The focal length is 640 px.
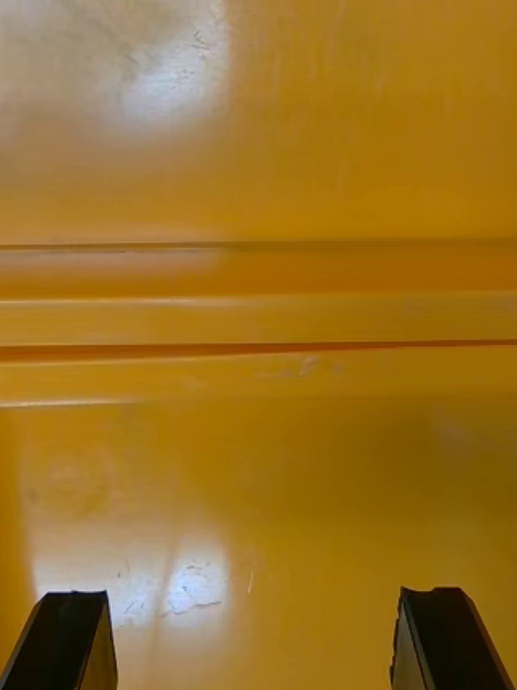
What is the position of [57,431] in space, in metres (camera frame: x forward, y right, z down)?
(0.266, -0.083, 0.036)

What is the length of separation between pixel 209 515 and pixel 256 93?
174 millimetres

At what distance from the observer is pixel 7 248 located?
9.56 inches

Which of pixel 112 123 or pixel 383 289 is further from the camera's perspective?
pixel 112 123

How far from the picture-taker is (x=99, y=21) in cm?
21.8

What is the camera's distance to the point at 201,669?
30.4 centimetres

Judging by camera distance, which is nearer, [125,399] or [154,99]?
[125,399]

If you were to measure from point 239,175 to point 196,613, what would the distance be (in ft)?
0.64

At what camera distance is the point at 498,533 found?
0.28 meters

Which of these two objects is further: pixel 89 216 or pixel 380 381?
pixel 89 216

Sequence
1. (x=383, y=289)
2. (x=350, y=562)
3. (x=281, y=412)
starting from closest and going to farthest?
1. (x=383, y=289)
2. (x=281, y=412)
3. (x=350, y=562)

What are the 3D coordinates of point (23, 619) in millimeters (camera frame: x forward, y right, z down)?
(296, -107, 125)

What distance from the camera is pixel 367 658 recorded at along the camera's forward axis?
0.30m

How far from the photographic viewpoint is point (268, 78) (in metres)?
0.22

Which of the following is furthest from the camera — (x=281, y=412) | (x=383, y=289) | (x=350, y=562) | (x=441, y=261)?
(x=350, y=562)

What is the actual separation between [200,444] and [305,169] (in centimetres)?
12.0

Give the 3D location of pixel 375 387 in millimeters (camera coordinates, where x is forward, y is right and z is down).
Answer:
(191, 35, 13)

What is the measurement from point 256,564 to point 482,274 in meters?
0.16

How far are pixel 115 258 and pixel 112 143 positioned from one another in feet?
0.14

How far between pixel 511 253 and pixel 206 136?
0.12 m

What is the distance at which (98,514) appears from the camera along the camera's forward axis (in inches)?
10.95

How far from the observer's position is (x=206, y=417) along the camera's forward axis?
0.27m

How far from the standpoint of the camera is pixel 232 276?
0.678ft
